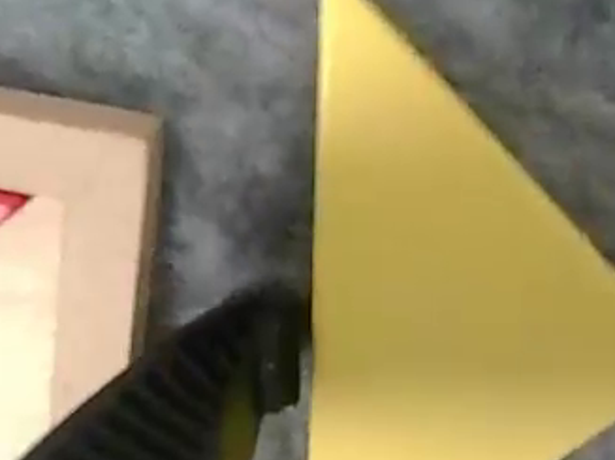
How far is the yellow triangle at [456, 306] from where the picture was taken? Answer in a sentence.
That's 106 mm.
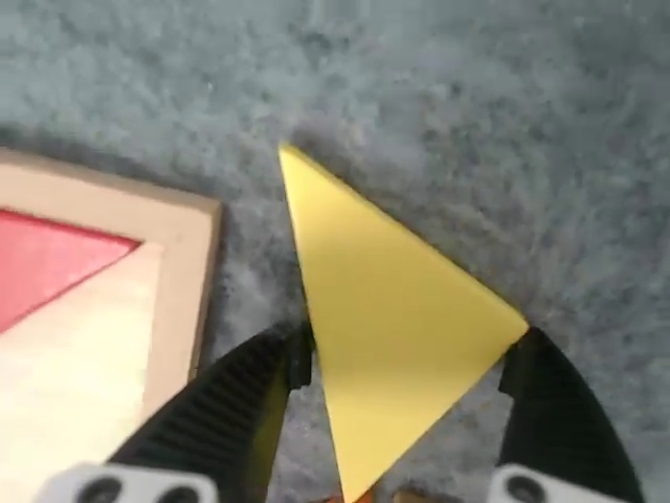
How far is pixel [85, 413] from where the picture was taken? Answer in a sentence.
That's 119 mm.
